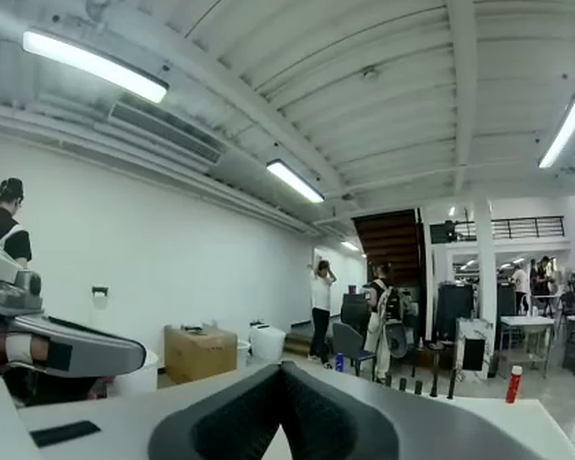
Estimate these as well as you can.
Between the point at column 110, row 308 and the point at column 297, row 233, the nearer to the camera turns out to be the point at column 110, row 308.
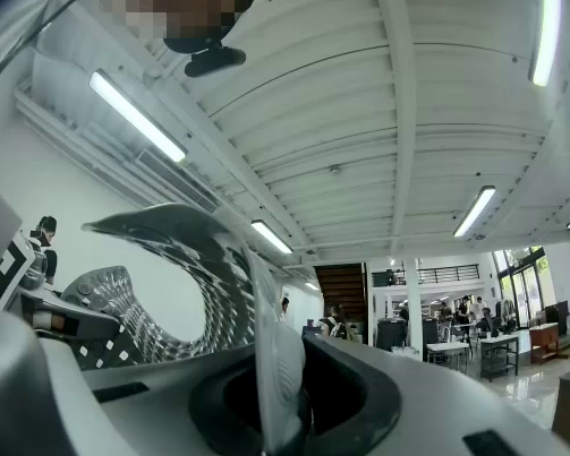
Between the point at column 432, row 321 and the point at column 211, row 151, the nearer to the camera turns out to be the point at column 211, row 151.
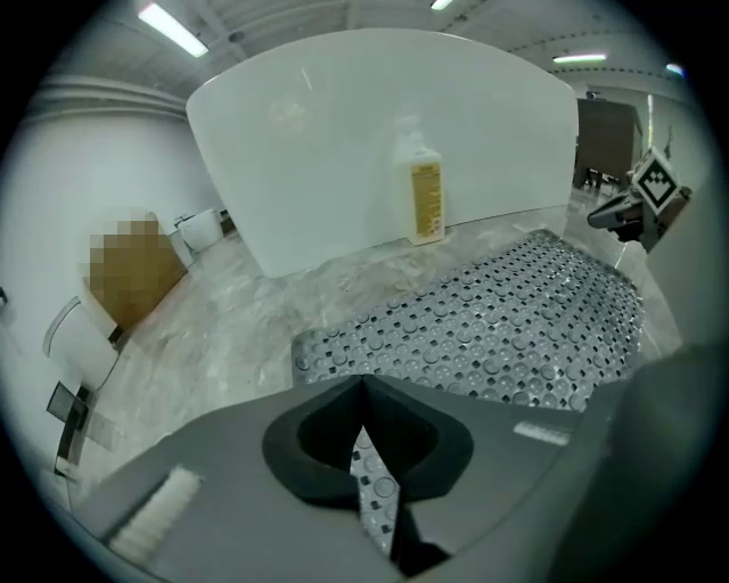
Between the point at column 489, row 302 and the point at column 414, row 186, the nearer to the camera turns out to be the point at column 489, row 302.
